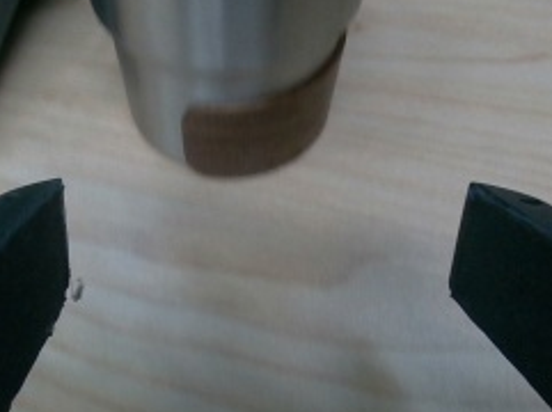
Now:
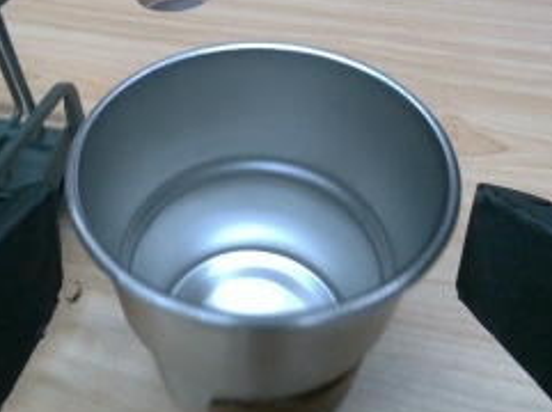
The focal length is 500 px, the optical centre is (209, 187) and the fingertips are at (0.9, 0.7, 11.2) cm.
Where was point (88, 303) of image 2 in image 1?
[67, 74]
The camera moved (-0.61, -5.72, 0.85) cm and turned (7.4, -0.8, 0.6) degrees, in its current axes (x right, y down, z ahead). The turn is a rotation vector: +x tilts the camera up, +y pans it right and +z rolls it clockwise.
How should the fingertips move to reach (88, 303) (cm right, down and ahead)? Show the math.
Same point in image 1: (67, 74)
Lens distortion: small
With the camera's turn undone = (67, 74) rotated by (-7.4, 0.8, -0.6) degrees = (76, 142)
Shift in y = 142 - 303 = -161 px
Pixels from centre = 142 - 187 = -45 px
Depth = (focal length * move down - pixels from centre * move ahead) / shift = (500 * (-5.72) - (-45) * 0.85) / (-161) = (-2860 - (-38.25)) / (-161) = -2821.75 / (-161) = 17.5 cm
Right of the camera = (x - centre x) * depth / focal length = (88 - 209) * 17.5 / 500 = -4.2 cm
Down from the camera = (y - centre y) * depth / focal length = (303 - 187) * 17.5 / 500 = 4.1 cm
From the fingertips = (right, down, depth) - fingertips = (-4.2, 4.1, 17.5) - (0.9, 0.7, 11.2) = (-5.1, 3.4, 6.3) cm
Between the fingers? no
